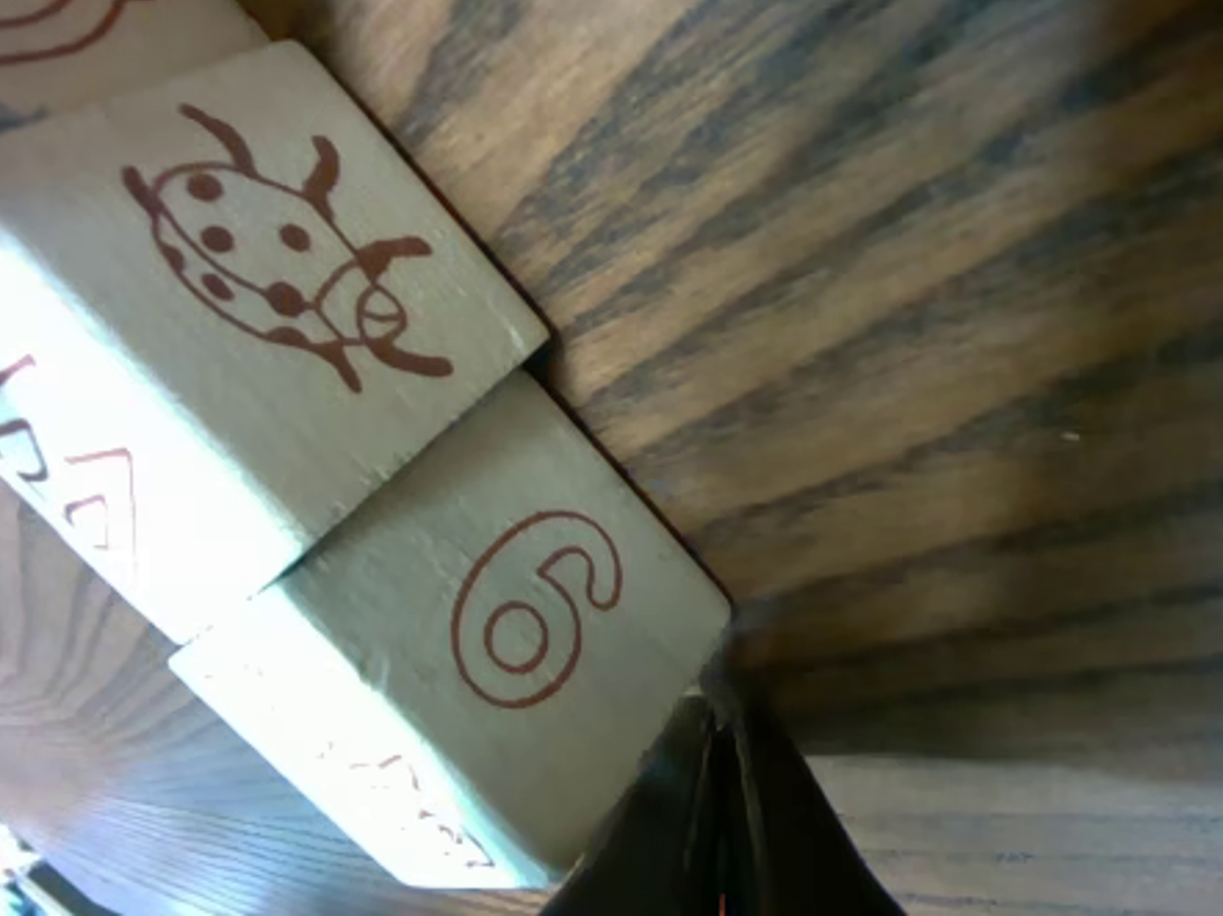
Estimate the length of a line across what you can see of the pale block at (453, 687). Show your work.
Physical size ≈ 4.1 cm
Edge pixels: (320, 807), (650, 513)
Apparent size = √((650 - 320)² + (807 - 513)²) = 442 px
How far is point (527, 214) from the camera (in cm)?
6.9
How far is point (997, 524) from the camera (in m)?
0.065
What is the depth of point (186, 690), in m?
0.194
